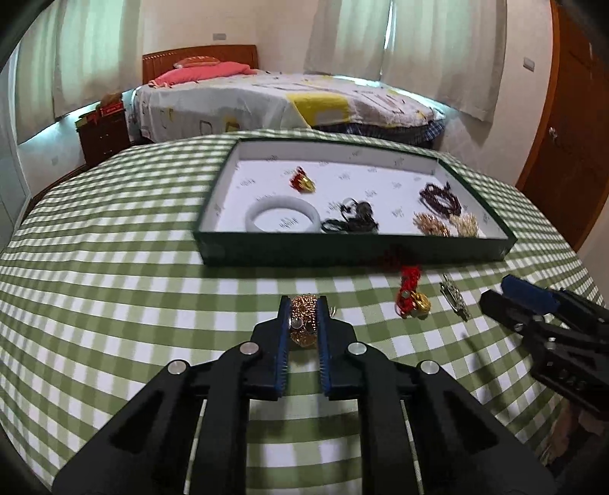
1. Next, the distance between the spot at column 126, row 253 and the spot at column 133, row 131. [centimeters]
226.4 cm
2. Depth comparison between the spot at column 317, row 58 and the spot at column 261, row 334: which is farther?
The spot at column 317, row 58
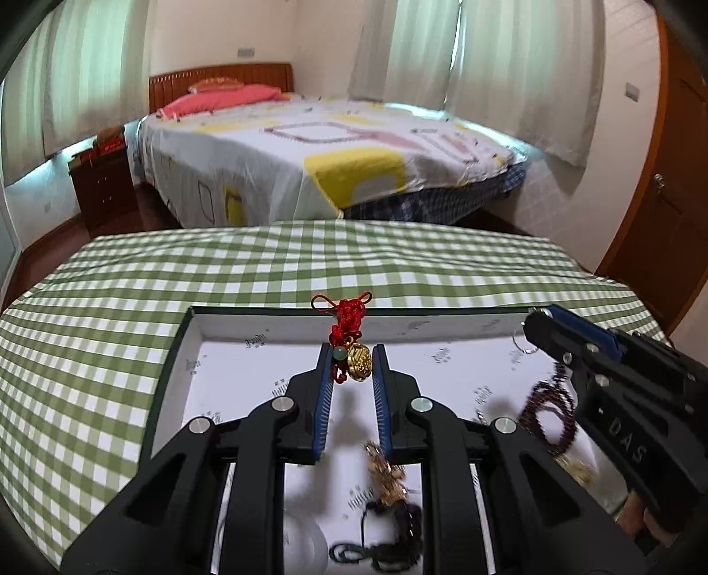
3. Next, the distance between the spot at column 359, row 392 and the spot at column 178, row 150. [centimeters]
92.8 cm
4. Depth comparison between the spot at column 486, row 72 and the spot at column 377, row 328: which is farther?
The spot at column 486, row 72
